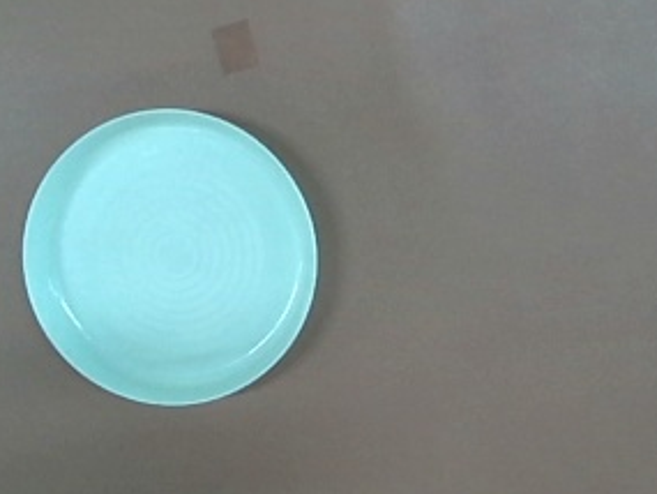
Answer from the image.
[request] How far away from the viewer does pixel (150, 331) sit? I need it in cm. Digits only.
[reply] 57.9
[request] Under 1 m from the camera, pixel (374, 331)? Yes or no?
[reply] Yes
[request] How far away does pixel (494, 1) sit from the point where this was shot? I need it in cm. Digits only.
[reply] 53.9
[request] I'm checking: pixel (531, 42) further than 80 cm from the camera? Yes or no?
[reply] No
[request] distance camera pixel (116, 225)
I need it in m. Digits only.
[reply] 0.574
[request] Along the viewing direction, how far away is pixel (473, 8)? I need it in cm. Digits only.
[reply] 54.0
